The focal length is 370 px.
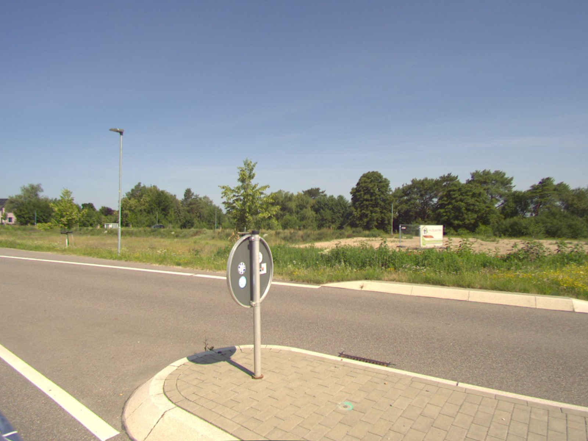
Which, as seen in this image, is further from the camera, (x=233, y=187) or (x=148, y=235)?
(x=148, y=235)

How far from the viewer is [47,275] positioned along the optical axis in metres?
9.83

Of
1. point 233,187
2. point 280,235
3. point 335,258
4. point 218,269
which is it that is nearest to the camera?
point 218,269

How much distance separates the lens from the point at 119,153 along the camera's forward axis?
1459 cm

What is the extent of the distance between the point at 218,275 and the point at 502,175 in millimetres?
84325

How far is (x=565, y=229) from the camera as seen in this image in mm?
57220

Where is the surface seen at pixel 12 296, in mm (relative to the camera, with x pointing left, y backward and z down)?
(5731, -7121, 1506)

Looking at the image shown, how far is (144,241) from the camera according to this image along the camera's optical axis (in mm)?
66037

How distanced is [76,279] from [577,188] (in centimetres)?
7911

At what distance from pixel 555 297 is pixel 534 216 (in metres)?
65.9

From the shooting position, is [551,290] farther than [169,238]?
No

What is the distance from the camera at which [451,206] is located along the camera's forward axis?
7008cm

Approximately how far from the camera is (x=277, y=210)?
1285cm

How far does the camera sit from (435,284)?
776cm

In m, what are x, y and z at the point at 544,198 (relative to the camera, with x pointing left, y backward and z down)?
(-43.09, -66.16, -3.76)

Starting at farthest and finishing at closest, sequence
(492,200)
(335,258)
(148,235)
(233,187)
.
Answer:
1. (148,235)
2. (492,200)
3. (335,258)
4. (233,187)

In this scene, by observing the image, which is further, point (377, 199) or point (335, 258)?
point (377, 199)

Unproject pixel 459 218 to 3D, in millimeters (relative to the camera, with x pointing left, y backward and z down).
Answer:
(-30472, -70113, -400)

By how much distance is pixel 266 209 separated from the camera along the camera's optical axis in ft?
45.5

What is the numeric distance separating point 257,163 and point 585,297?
32.3 ft

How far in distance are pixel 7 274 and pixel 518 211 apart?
7894 centimetres

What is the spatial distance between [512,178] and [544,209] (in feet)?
51.0

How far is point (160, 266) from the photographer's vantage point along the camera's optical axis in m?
11.8
